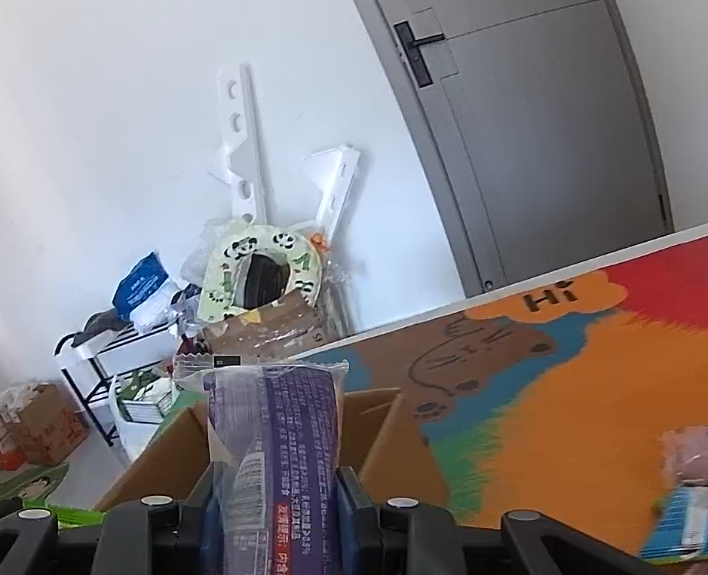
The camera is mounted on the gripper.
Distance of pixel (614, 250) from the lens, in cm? 193.9 centimetres
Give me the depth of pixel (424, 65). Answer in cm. 177.0 centimetres
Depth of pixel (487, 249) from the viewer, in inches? 78.0 inches
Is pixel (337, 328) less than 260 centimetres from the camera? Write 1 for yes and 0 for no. 1
